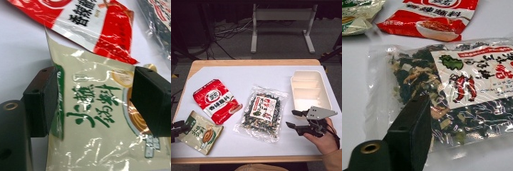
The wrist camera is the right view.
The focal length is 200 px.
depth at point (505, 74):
8.9 in
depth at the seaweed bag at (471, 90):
8.3 in
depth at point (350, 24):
13.8 in
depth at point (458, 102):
7.9 in
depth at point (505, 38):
11.7 in
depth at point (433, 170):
7.0 in
